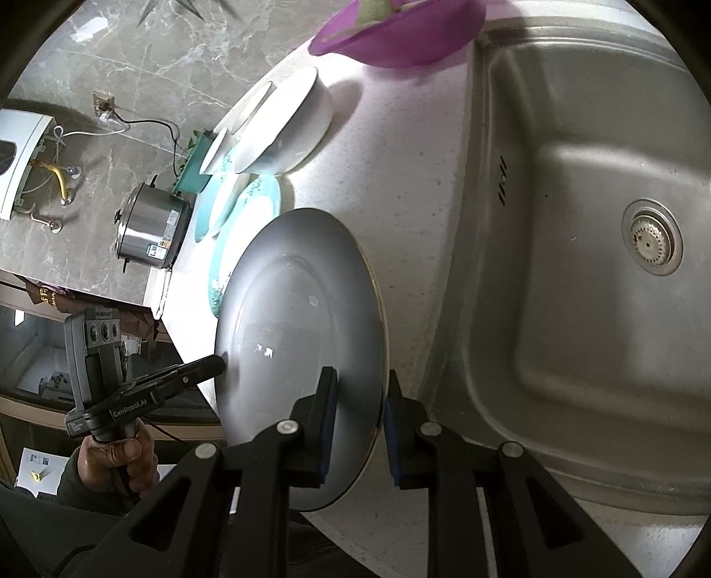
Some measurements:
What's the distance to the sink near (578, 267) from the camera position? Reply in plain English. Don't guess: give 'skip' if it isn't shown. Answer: About 9.0 inches.
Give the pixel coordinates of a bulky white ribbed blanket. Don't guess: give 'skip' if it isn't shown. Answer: skip
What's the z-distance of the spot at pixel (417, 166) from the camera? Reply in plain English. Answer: 6.2 inches or so.
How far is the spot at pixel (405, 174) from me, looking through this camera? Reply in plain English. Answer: Somewhere near 6.4 inches.
